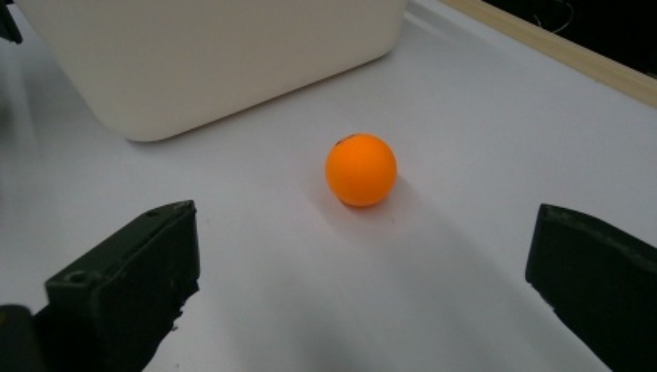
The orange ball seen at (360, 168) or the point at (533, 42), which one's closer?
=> the orange ball seen at (360, 168)
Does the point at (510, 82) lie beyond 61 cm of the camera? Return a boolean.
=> false
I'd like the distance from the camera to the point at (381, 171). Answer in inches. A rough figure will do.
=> 7 in
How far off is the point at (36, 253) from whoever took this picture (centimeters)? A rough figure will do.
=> 18 cm
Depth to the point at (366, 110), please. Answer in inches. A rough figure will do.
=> 10 in
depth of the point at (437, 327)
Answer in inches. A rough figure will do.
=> 6 in
